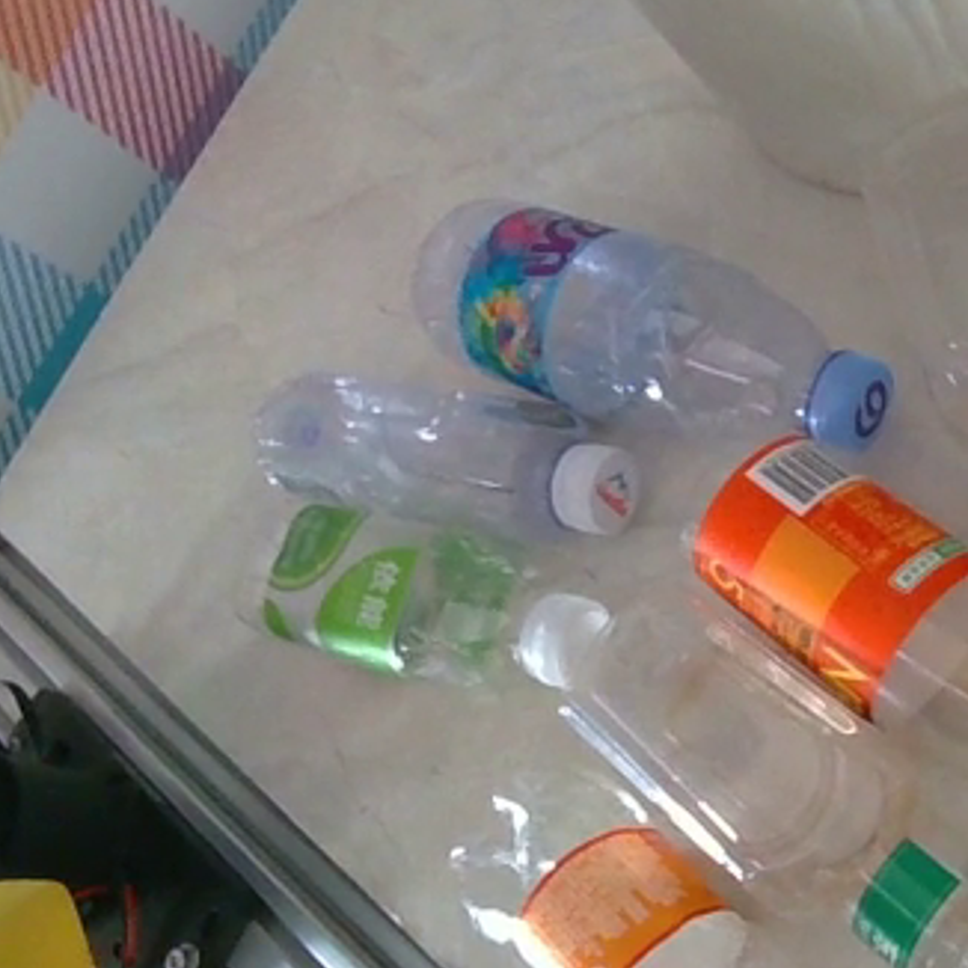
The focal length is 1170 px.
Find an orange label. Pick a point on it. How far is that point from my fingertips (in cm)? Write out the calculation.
Where the fingertips would meet: pixel (664, 937), depth ≈ 9.3 cm
Orange label: pixel (853, 565), depth ≈ 33.2 cm
Ahead = object depth − fingertip depth = 33.2 − 9.3 = 23.9 cm
Right of the fingertips ≈ 5.8 cm
Down from the fingertips ≈ -1.6 cm
Straight-line distance = √(ahead² + right² + down²) = √(23.9² + 5.8² + (-1.6)²) = 24.6 cm
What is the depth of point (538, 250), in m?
0.426
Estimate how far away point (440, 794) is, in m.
0.449
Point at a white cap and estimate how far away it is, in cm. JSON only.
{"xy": [595, 488], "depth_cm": 41.6}
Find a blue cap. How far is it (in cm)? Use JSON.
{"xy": [850, 399], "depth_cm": 37.2}
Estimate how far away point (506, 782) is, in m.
0.435
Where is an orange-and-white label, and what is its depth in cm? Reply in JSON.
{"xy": [616, 921], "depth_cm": 33.5}
